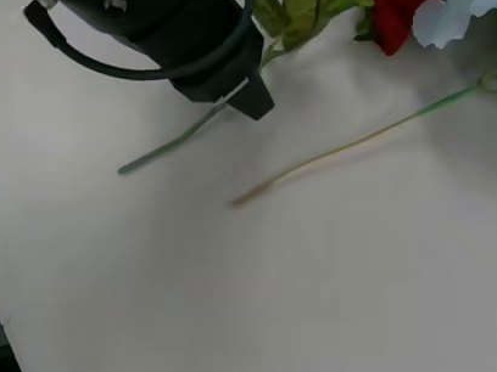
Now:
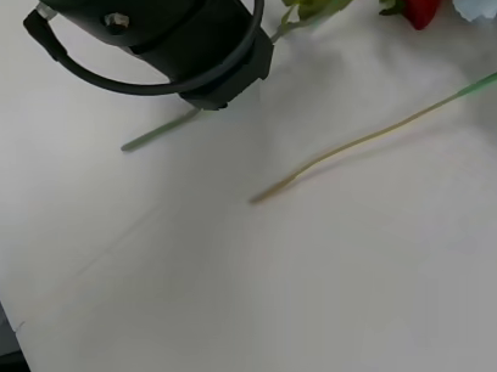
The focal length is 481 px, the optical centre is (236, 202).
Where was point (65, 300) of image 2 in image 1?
[54, 295]
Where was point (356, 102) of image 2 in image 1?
[329, 117]
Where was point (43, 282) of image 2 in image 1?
[33, 277]
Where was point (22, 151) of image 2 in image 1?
[14, 152]
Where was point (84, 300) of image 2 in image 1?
[73, 295]
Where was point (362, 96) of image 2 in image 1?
[335, 112]
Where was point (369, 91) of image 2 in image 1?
[342, 108]
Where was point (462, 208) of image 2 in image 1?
[421, 215]
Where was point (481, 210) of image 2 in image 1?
[437, 218]
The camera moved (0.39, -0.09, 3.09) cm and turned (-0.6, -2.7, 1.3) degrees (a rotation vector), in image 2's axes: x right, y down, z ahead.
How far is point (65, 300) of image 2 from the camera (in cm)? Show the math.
Same point in image 1: (54, 295)
Lens distortion: small
With the camera's turn undone = (54, 295) rotated by (0.6, 2.7, -1.3) degrees = (82, 292)
Parallax in x = 82 - 65 = 17 px
Pixels from centre = 82 - 236 = -154 px
Depth = (focal length * move right - pixels from centre * move ahead) / parallax = (481 * 0.39 - (-154) * 3.09) / 17 = (187.59 - (-475.86)) / 17 = 663.45 / 17 = 39.0 cm
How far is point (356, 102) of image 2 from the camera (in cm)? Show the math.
Same point in image 1: (329, 117)
Lens distortion: small
With the camera's turn undone = (329, 117) rotated by (0.6, 2.7, -1.3) degrees = (351, 109)
Parallax in y = 109 - 102 = 7 px, too small to triangulate
Depth by eye ≈ 34.5 cm
